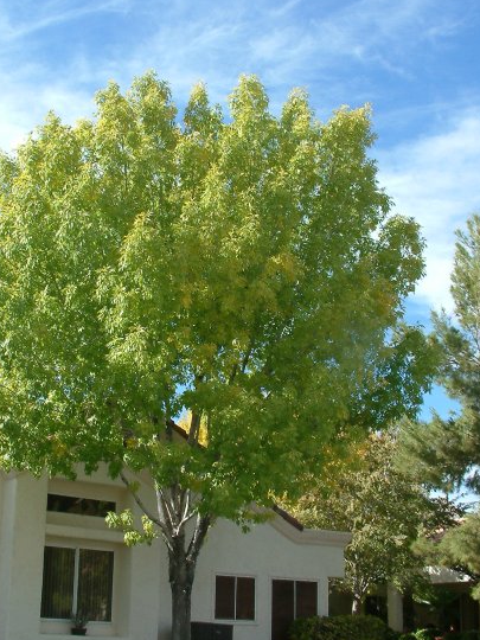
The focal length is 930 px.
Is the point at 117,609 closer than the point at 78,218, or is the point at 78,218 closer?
the point at 78,218

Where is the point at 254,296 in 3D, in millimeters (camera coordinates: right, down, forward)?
(251, -415, 16661)

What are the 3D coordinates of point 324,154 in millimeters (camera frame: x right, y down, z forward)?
(1695, -3337, 18796)

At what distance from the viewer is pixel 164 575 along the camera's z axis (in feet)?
71.5

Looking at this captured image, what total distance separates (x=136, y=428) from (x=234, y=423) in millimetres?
1973

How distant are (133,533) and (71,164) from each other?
7.20 m

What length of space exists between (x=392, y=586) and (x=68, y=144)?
25.7m

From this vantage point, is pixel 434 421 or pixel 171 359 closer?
pixel 171 359

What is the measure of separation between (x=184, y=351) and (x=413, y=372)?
4.87 m

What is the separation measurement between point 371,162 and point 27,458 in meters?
9.09

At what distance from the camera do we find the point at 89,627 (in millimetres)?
20536

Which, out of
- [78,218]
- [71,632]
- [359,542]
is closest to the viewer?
[78,218]

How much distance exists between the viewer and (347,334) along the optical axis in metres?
17.5

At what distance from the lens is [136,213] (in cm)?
1737

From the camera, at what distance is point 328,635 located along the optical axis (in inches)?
923

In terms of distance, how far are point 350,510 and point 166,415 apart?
17970 millimetres

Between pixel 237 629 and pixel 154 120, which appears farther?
pixel 237 629

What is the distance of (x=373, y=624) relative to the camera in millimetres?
24351

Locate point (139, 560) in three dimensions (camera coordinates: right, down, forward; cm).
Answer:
(-227, 539, 2114)

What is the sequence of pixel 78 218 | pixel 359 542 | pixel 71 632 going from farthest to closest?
pixel 359 542 > pixel 71 632 > pixel 78 218

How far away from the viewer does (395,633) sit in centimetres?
3798

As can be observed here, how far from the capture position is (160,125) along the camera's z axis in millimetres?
18501

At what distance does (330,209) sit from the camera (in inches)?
726
